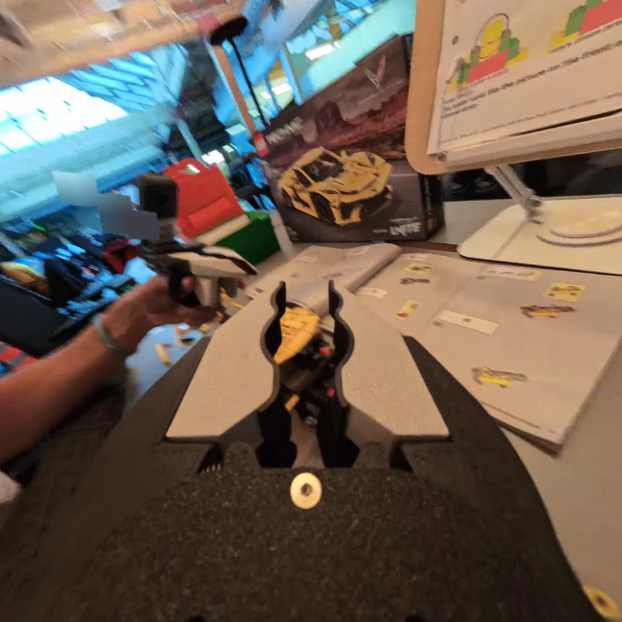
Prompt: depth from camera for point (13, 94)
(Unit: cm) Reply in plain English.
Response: About 391.3 cm from the camera.

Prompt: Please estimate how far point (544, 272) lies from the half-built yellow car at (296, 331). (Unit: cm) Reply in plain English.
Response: Around 27.1 cm, point to point.

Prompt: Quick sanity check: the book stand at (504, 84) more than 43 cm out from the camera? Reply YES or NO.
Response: NO

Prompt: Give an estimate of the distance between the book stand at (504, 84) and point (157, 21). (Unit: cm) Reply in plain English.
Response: Roughly 602.5 cm.

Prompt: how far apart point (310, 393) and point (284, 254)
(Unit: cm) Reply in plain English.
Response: 49.4 cm

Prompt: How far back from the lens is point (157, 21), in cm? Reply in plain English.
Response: I'd estimate 389.2 cm.

